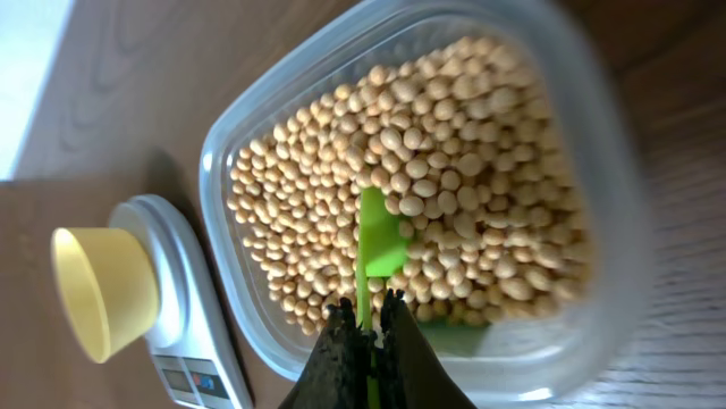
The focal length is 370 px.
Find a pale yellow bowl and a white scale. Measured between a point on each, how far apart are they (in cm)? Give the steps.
Pale yellow bowl: at (104, 270), depth ≈ 28.2 cm
White scale: at (187, 336), depth ≈ 33.5 cm
Gap across the image ≈ 8.0 cm
Depth gap = 33.5 - 28.2 = 5.3 cm
Distance = √(gap across the image² + depth gap²) = √(8.0² + 5.3²) = 9.6 cm
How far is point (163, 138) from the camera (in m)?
0.347
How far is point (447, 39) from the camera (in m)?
0.110
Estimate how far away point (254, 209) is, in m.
0.171
